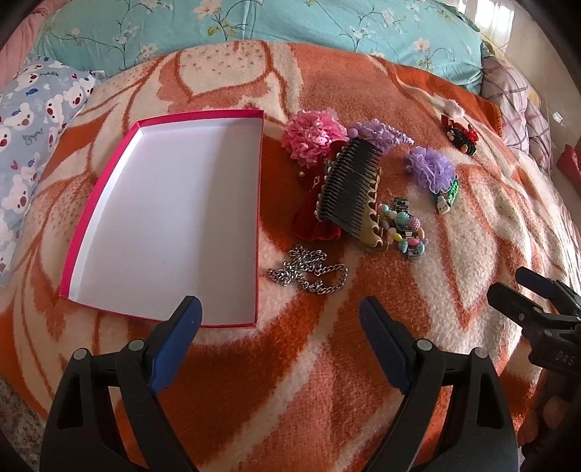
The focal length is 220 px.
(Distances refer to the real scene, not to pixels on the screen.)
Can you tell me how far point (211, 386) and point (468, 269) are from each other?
0.901 feet

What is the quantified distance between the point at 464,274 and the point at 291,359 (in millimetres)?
200

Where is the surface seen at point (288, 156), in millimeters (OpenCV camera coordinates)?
(12, -112, 296)

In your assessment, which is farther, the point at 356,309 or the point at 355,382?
the point at 356,309

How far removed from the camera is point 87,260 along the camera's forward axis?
188mm

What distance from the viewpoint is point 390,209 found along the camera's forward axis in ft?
0.78

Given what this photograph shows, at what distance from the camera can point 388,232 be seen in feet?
0.70

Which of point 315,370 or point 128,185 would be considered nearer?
point 315,370

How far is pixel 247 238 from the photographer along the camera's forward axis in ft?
0.71

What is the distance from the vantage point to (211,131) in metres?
0.29

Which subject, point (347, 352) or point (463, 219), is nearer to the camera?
point (347, 352)

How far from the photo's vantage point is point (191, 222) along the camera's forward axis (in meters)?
0.22

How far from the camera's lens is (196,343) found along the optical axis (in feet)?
0.55

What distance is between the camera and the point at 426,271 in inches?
7.37

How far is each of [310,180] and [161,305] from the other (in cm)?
22.2

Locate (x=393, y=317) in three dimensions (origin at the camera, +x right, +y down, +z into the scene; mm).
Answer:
(99, 69, 167)

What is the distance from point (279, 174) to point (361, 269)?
0.509ft
